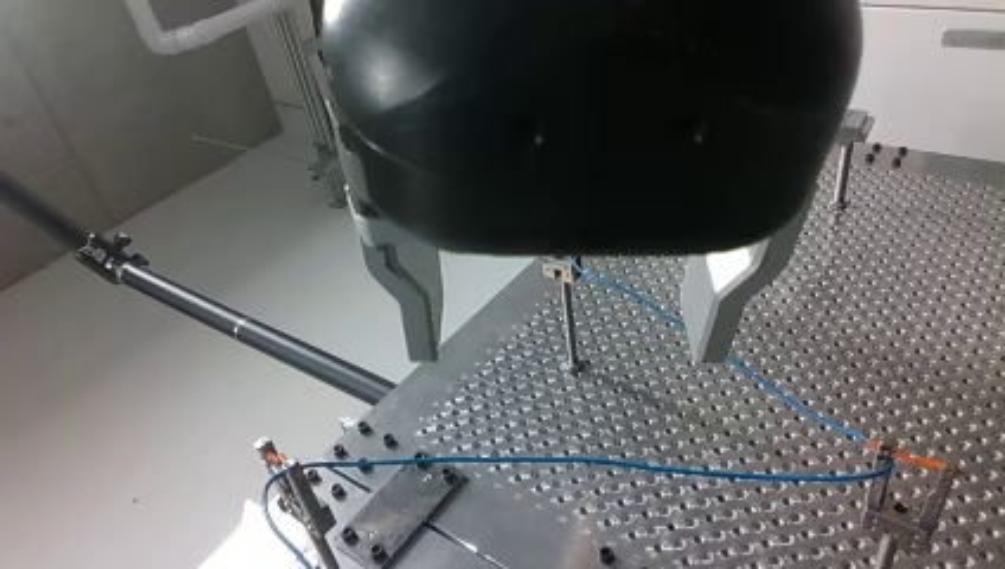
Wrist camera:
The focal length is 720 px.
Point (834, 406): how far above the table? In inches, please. 0.0 inches
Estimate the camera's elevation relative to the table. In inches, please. 17.5 inches
